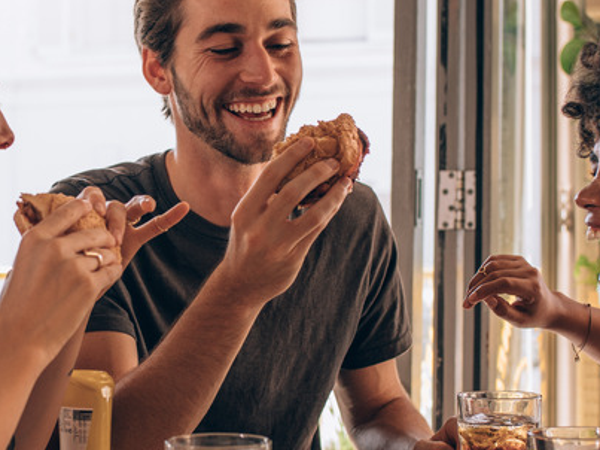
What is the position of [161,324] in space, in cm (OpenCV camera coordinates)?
(-26, 19, 214)

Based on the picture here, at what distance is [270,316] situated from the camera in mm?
2157

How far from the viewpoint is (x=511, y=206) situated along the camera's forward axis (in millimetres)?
2951

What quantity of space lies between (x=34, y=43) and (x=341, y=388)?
4890mm

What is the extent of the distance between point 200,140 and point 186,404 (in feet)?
2.12

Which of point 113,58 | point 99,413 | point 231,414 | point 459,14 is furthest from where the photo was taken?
point 113,58

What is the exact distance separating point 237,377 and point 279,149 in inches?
21.7

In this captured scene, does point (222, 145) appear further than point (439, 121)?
No

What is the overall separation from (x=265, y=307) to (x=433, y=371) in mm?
818

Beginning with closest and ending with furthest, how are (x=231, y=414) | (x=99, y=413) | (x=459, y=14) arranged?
(x=99, y=413) → (x=231, y=414) → (x=459, y=14)

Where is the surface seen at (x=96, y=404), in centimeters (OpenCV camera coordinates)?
(-28, 25, 156)

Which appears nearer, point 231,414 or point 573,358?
point 231,414

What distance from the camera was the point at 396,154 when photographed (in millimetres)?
2935

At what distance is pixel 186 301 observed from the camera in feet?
7.05

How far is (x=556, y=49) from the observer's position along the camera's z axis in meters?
3.05

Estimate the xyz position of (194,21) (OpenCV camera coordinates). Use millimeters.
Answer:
(-203, -389, 2188)

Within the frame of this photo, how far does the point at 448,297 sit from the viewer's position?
281cm

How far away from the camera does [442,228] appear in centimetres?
284

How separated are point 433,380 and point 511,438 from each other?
142 centimetres

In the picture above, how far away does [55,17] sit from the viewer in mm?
6638

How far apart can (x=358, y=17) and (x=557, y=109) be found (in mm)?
3247

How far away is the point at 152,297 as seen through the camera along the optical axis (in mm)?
2151

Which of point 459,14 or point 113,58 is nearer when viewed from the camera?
point 459,14
